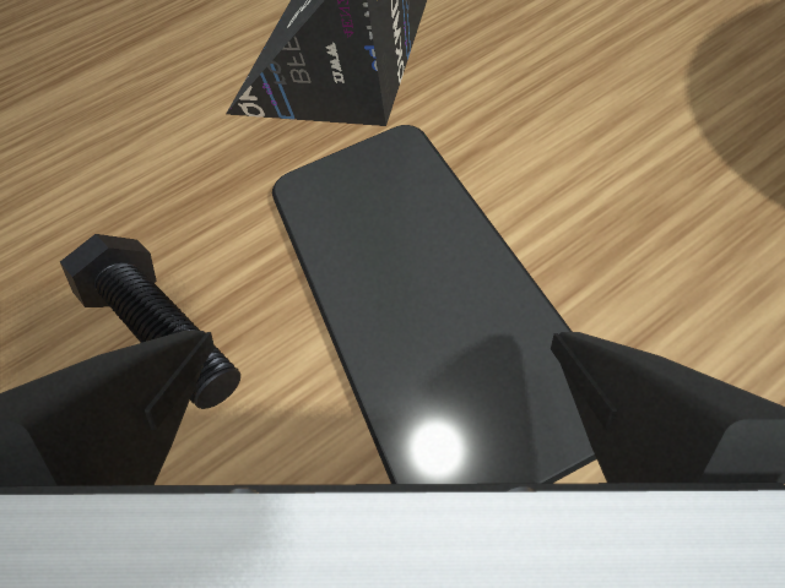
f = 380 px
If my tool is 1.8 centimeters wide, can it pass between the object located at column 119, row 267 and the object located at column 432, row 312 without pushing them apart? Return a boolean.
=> True
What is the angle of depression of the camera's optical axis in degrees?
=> 64
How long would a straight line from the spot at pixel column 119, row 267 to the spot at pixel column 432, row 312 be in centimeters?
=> 11.1
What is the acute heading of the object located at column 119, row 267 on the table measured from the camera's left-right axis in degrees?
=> 41
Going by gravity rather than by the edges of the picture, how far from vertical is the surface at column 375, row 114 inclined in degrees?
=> 0
